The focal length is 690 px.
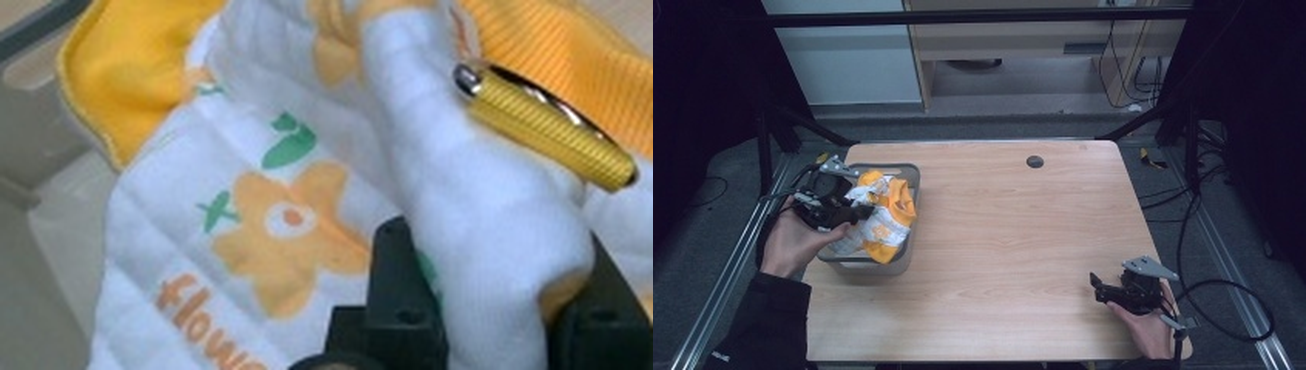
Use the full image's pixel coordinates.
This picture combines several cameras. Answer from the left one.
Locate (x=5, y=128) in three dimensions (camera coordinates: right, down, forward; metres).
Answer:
(-0.152, -0.026, 0.351)

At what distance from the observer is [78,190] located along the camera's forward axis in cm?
38.3

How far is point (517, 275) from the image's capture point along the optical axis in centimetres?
7.3

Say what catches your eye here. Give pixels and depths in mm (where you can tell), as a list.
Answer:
- white quilted garment (275,263): 112 mm
- gold clip (546,125)

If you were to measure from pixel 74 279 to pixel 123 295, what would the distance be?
26.0 centimetres

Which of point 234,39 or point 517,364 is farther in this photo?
point 234,39

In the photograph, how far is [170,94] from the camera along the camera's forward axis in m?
0.169

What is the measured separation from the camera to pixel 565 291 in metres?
0.075

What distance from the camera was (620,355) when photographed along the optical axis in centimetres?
7.2

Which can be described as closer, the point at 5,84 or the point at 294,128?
the point at 294,128

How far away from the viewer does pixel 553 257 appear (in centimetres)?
7.3

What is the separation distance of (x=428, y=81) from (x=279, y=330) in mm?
45

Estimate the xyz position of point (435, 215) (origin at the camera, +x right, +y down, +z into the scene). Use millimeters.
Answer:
(13, 4, 80)

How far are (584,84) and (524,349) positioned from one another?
5.8 cm

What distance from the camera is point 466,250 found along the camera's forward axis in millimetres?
76

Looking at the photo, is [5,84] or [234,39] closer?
[234,39]

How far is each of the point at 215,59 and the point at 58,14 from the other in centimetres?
20.0

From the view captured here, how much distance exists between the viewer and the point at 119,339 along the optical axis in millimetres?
117
